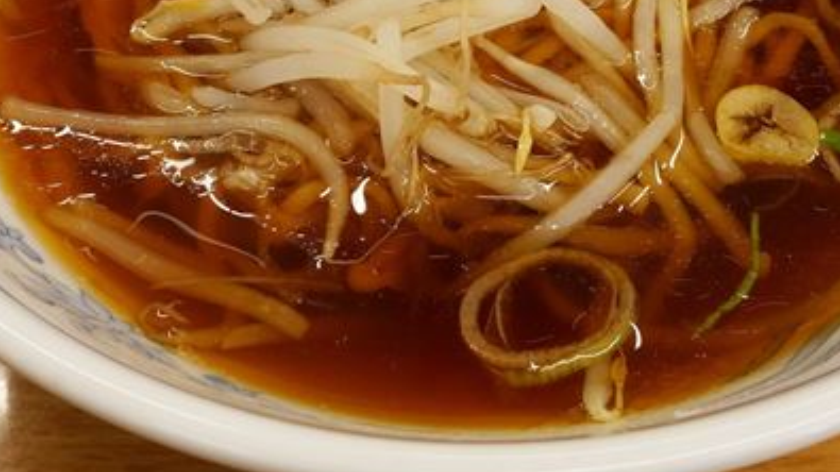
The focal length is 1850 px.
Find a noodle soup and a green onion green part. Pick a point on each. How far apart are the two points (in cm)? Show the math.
Noodle soup: at (479, 39), depth ≈ 27.1 cm
Green onion green part: at (743, 285), depth ≈ 25.2 cm
Offset across the image ≈ 4.9 cm
Depth offset = 27.1 - 25.2 = 1.9 cm
Straight-line distance = √(offset across the image² + depth offset²) = √(4.9² + 1.9²) = 5.3 cm
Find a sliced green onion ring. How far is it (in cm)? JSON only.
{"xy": [558, 354], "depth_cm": 23.8}
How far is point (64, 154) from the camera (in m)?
0.262
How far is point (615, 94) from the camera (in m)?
0.268
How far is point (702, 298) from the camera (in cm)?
25.1
